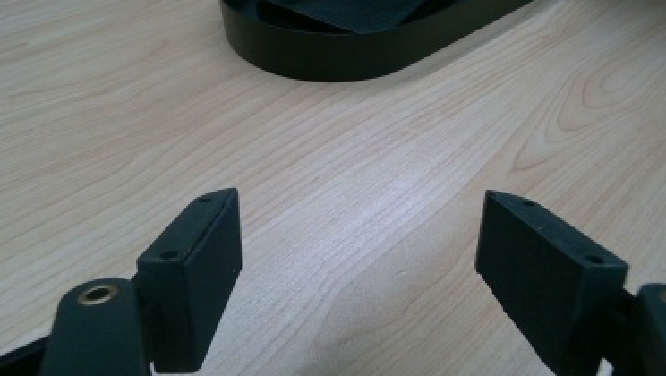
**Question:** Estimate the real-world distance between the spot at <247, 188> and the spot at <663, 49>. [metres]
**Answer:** 0.294

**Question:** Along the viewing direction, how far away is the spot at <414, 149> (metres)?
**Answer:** 0.201

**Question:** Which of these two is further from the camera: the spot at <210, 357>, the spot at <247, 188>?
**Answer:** spot at <247, 188>

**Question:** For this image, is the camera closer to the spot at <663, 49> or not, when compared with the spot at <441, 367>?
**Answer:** no

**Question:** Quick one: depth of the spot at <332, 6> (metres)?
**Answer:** 0.252

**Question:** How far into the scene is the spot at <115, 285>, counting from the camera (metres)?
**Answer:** 0.066

